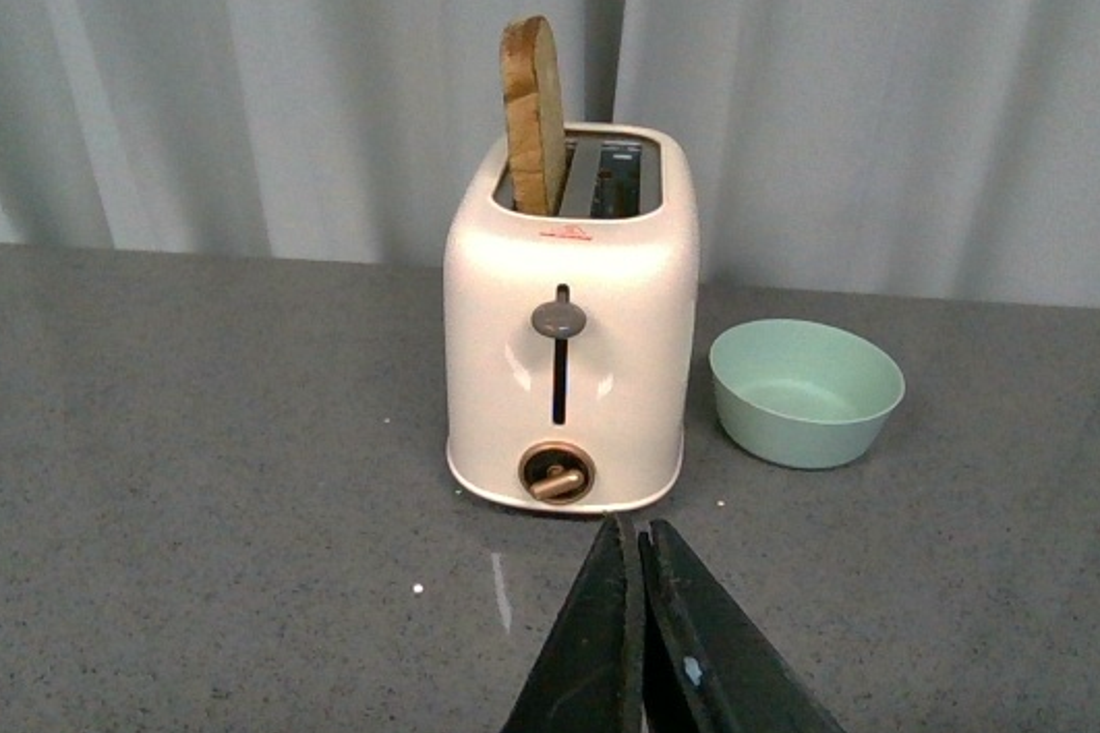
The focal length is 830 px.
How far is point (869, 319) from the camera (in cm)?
68.0
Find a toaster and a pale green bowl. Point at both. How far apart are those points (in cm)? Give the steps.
Toaster: pixel (568, 307), depth ≈ 36.0 cm
Pale green bowl: pixel (808, 392), depth ≈ 56.6 cm
Offset in the image plane ≈ 17.3 cm
Depth offset = 56.6 - 36.0 = 20.6 cm
Straight-line distance = √(offset in the image plane² + depth offset²) = √(17.3² + 20.6²) = 26.9 cm
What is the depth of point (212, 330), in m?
0.632
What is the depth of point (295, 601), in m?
0.401
